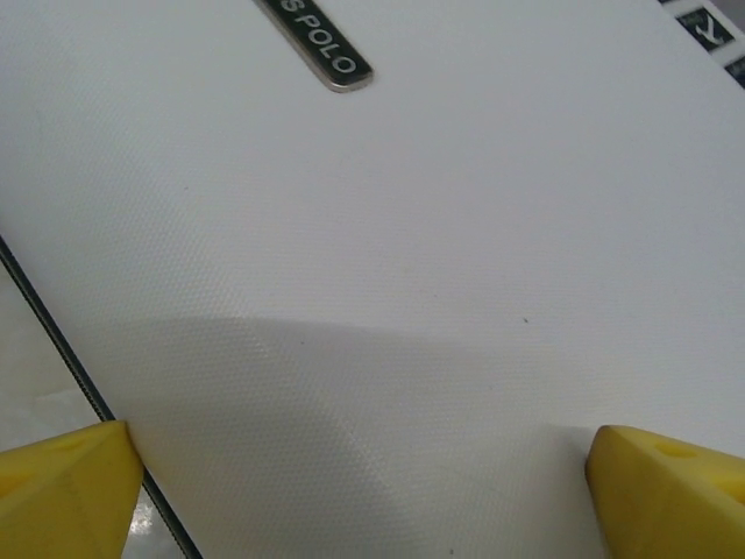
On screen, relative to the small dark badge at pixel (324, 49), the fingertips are lower.
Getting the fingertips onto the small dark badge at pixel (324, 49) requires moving 1.2 centimetres to the left, 7.5 centimetres up and 6.4 centimetres forward.
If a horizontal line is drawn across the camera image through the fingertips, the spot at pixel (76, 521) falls below it.
